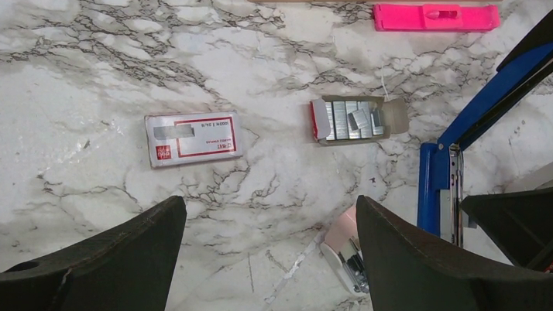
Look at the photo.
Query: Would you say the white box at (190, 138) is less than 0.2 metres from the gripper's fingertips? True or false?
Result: true
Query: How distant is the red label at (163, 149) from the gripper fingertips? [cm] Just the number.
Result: 12.5
